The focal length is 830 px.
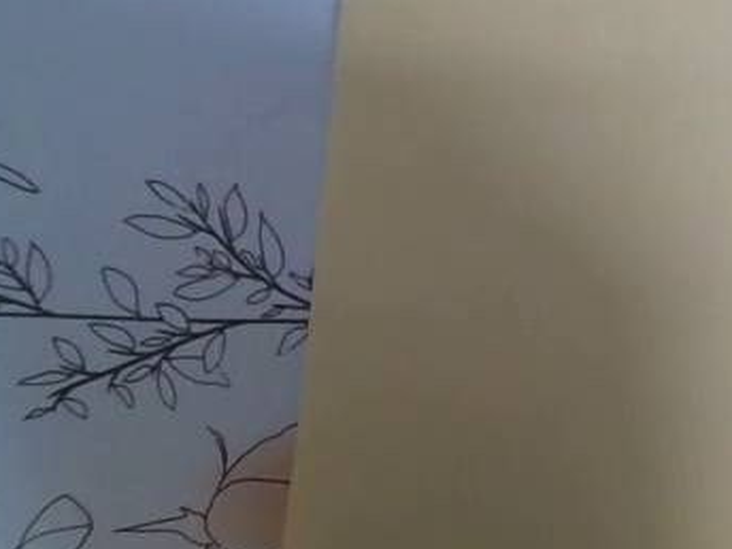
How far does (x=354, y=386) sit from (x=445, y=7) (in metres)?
0.042

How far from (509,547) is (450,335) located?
0.027 meters

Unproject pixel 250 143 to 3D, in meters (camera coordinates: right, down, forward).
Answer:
(-0.011, -0.013, 0.088)

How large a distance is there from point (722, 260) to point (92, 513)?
7.6 centimetres

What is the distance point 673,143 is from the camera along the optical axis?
0.299 feet

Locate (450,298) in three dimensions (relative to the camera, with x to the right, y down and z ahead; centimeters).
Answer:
(0.9, 0.3, 9.2)

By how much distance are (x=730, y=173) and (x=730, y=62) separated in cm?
1.2

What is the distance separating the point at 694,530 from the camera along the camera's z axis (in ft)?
0.321

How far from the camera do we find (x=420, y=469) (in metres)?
0.094

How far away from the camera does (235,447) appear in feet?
0.303

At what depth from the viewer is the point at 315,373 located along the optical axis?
92 millimetres

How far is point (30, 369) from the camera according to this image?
0.090 metres

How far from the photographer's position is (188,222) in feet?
0.291

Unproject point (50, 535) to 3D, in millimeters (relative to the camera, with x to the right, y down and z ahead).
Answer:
(-33, 28, 92)

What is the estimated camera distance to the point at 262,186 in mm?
89

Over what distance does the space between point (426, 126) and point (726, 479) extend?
2.24 inches

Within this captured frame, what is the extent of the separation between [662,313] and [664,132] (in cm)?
2.1

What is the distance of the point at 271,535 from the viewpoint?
3.69 inches
